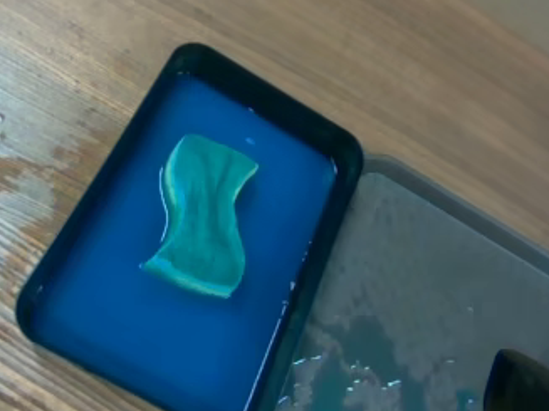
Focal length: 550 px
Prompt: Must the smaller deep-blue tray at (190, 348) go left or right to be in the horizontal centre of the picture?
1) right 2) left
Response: 1)

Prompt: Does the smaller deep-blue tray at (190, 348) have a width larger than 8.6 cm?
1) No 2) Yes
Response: 2)

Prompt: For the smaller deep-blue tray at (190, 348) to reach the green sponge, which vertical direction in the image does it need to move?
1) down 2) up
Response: 2)

